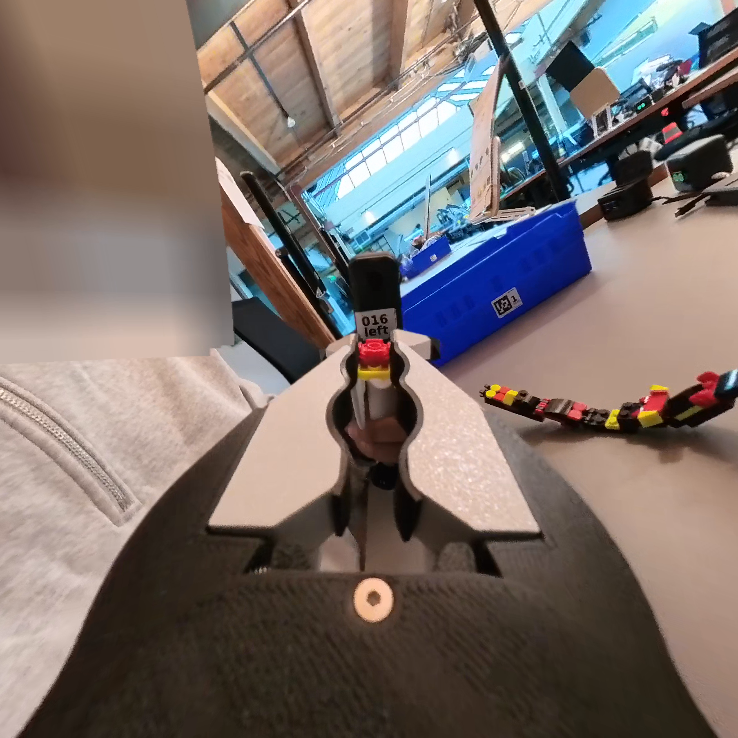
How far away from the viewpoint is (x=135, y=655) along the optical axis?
0.045m

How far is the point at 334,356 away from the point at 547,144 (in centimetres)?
177.7

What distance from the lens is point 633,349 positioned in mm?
273

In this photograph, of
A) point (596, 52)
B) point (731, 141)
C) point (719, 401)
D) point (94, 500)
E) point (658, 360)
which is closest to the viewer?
point (719, 401)

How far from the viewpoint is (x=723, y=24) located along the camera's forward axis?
2144 mm

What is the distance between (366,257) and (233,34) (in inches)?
173.70

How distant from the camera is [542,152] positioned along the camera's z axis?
141.9 centimetres

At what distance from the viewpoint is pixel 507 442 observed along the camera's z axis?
0.082m

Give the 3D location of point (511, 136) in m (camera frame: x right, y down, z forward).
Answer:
(2.172, -3.511, 4.962)

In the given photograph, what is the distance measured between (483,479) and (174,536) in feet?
0.208

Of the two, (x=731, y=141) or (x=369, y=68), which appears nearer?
(x=731, y=141)

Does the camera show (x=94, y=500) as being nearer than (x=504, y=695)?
No

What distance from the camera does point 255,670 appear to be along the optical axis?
0.043 m

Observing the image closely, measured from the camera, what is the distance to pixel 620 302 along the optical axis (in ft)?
1.162

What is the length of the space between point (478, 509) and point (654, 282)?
0.417 m

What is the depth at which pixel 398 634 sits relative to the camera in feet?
0.150

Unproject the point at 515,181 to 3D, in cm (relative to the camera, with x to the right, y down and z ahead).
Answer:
(195.1, -248.8, 435.0)

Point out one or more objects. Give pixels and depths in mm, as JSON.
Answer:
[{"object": "yellow plate", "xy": [373, 373], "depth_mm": 141}, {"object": "grey table", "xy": [662, 320], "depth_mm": 284}, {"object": "blue bin", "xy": [492, 286], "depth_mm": 468}]
